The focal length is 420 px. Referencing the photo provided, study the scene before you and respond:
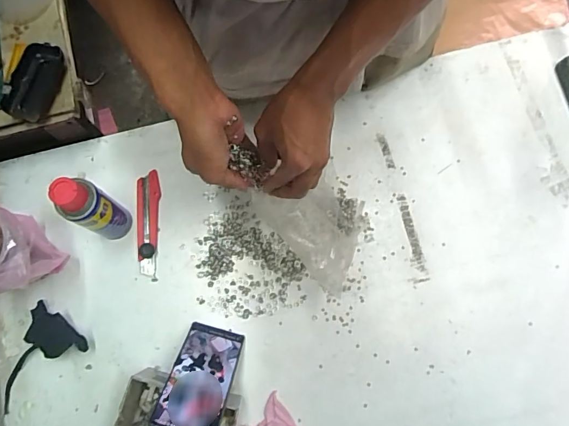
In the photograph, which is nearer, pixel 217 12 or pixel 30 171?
pixel 217 12

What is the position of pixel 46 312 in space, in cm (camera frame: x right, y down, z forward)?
(-33.9, 14.2, 57.0)

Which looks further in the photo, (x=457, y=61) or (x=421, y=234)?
(x=457, y=61)

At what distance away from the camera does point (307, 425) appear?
0.566 meters

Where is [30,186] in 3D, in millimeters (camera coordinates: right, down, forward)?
(-391, -40, 615)

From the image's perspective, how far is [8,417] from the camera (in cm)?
54.3

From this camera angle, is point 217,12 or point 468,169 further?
point 468,169

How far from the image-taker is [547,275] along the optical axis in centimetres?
64.0

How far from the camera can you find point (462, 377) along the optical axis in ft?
1.951

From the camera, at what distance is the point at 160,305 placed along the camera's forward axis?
589mm

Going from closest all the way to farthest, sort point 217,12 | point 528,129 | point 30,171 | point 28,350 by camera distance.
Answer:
point 217,12 < point 28,350 < point 30,171 < point 528,129

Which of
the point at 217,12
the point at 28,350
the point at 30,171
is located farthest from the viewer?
the point at 30,171

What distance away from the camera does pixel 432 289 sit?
24.42 inches

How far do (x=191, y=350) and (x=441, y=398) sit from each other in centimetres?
34.8

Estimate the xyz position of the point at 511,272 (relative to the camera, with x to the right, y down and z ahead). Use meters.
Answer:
(0.324, 0.087, 0.636)

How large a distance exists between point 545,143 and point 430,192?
0.196 metres

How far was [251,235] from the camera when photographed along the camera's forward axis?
0.616 meters

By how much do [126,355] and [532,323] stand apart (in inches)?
22.55

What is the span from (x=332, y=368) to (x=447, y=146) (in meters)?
0.378

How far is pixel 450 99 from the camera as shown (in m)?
0.691

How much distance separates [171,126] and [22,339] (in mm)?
380

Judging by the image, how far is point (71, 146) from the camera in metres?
0.633

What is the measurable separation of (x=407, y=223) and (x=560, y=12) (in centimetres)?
138.7
